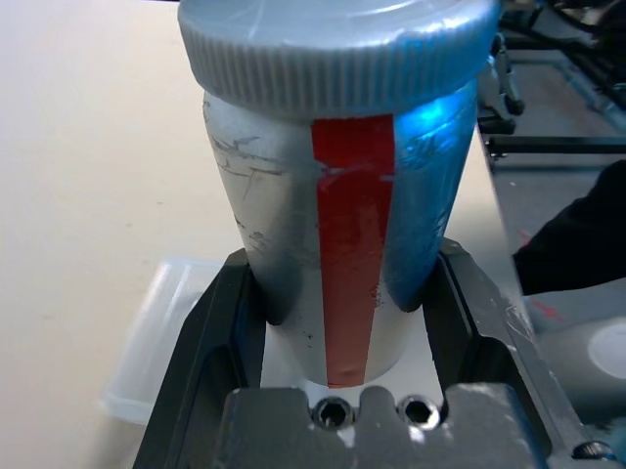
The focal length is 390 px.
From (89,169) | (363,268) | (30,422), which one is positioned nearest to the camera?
(363,268)

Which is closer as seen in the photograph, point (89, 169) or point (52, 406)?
point (52, 406)

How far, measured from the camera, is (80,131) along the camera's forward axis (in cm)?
37.1

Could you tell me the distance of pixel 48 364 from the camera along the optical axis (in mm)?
219

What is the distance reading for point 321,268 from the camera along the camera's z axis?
3.34 inches

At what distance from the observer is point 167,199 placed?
1.028ft

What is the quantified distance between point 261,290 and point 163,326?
0.155 m

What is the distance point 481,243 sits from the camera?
29.9 centimetres

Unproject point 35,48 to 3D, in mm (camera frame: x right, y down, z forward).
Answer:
(-348, -238, 487)

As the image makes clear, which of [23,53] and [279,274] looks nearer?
[279,274]

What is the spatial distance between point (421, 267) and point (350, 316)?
0.021 meters

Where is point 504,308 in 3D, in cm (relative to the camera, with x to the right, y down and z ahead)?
(4.2, 1.6, 8.5)

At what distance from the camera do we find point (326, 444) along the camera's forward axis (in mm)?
55

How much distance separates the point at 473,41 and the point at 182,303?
0.231m

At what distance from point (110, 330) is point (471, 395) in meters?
0.229

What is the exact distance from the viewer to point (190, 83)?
1.477 feet

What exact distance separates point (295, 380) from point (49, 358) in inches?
5.62

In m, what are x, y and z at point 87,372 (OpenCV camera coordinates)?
(-0.126, 0.077, 0.217)

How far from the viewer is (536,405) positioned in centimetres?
6.4

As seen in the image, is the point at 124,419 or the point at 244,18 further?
the point at 124,419

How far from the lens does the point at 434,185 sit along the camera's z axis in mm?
72

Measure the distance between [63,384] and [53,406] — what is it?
0.012 m

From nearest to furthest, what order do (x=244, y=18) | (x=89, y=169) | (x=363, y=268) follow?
(x=244, y=18) → (x=363, y=268) → (x=89, y=169)
